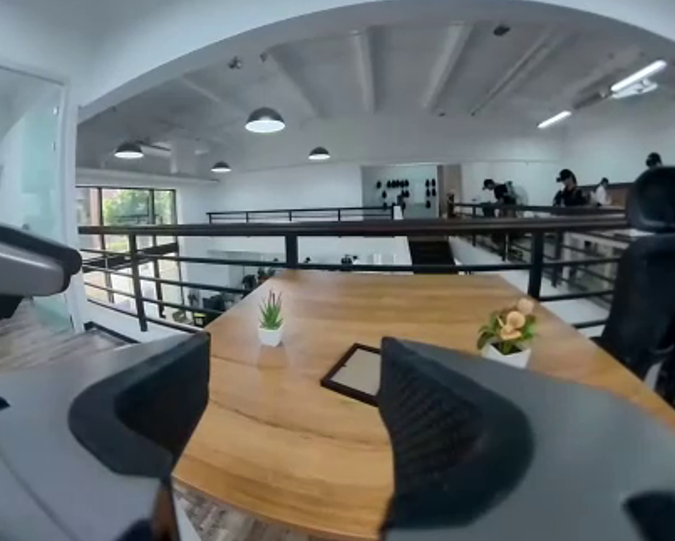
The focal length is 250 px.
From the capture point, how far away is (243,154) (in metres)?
5.614

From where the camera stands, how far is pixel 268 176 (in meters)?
6.029

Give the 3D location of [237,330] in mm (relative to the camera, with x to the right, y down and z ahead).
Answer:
(-256, 166, 634)

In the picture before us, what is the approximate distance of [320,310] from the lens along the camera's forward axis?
78.2cm

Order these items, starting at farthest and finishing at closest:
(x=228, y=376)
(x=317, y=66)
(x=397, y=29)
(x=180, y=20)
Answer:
(x=317, y=66), (x=397, y=29), (x=180, y=20), (x=228, y=376)

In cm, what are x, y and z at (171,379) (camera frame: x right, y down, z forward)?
(-4.8, 3.6, 6.7)

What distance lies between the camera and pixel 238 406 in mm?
395

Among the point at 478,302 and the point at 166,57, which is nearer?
the point at 478,302

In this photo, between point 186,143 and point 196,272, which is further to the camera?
point 196,272

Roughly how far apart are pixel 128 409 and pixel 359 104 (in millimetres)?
6001

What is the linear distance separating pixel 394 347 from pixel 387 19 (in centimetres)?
169.2

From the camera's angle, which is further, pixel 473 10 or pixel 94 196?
pixel 94 196

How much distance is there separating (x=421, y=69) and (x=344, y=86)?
1470 millimetres

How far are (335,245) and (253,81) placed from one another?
4081mm

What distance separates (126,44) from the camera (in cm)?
104.9

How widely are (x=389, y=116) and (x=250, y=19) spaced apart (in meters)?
5.110

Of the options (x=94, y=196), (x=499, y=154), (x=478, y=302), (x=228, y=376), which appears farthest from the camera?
(x=499, y=154)

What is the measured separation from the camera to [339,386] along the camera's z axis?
0.456 m

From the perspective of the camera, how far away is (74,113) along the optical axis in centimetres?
116.8

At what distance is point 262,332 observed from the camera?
0.569m

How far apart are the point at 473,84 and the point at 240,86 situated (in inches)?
171.87

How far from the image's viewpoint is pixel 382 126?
17.513 feet

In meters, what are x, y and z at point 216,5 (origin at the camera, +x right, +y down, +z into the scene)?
(-0.706, -1.663, 0.931)
